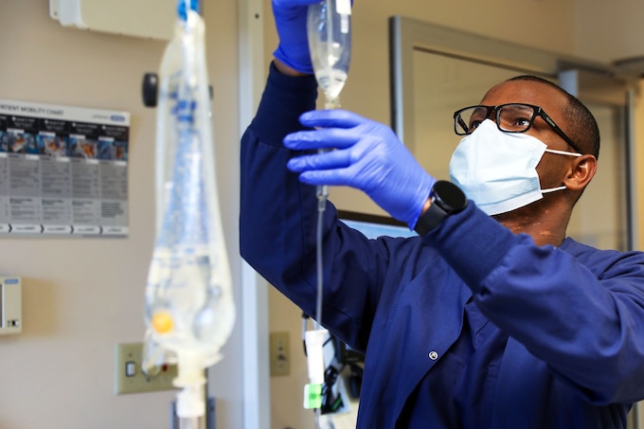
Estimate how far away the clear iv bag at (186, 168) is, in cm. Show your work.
Endpoints: (188, 9), (177, 364)
Actual span ≈ 27.5 cm
Span in the image = √((188 − 177)² + (364 − 9)²) = 355 px
Focal length ≈ 820 px
Distance = focal length × actual span ÷ span in the image = 820 × 27.5 ÷ 355 = 63.5 cm
